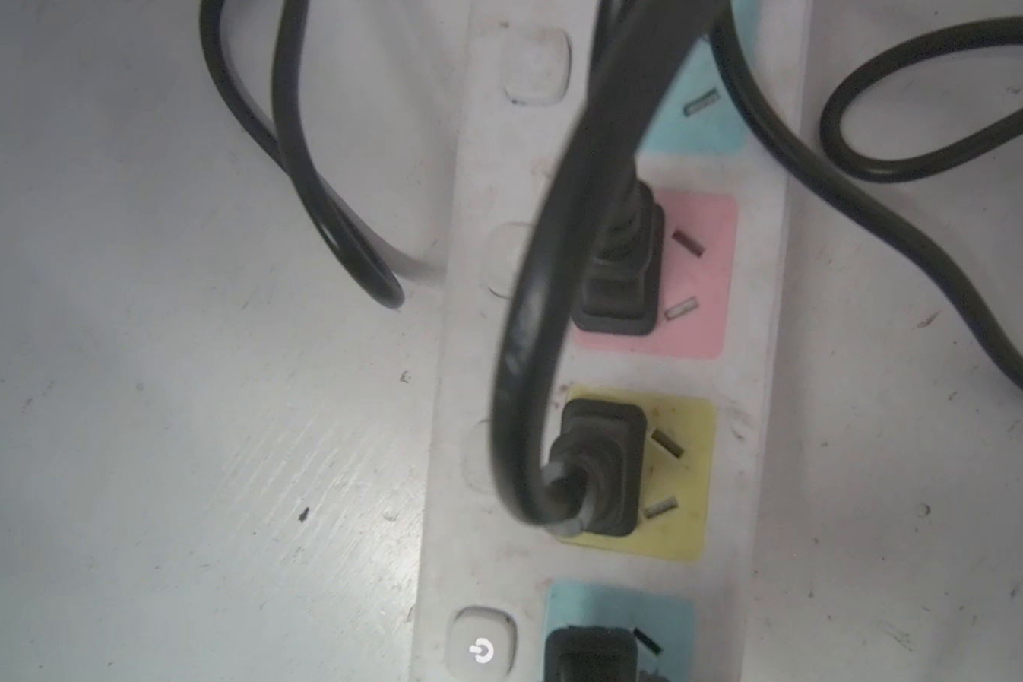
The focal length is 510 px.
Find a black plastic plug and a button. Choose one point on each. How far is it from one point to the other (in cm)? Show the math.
Black plastic plug: at (603, 428), depth ≈ 11.1 cm
Button: at (482, 631), depth ≈ 12.6 cm
Difference in the image plane ≈ 5.6 cm
Depth difference = 12.6 - 11.1 = 1.5 cm
Distance = √(difference in the image plane² + depth difference²) = √(5.6² + 1.5²) = 5.8 cm
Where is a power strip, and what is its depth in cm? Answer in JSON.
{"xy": [660, 580], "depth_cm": 12.0}
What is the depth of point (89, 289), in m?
0.169
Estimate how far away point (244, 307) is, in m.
0.162
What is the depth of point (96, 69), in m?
0.169
